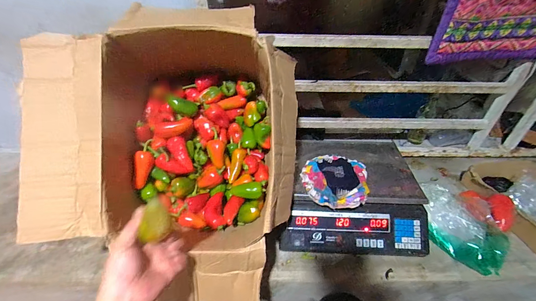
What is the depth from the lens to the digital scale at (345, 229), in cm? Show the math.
Edge pixels: (279, 239), (428, 239)
Physical size across the line of sight ≈ 39.4 cm
Size in the image = 428 − 279 = 149 px
Focal length ≈ 250 px
Distance from the camera = focal length × physical size / size in the image = 250 × 39.4 / 149 = 66.1 cm
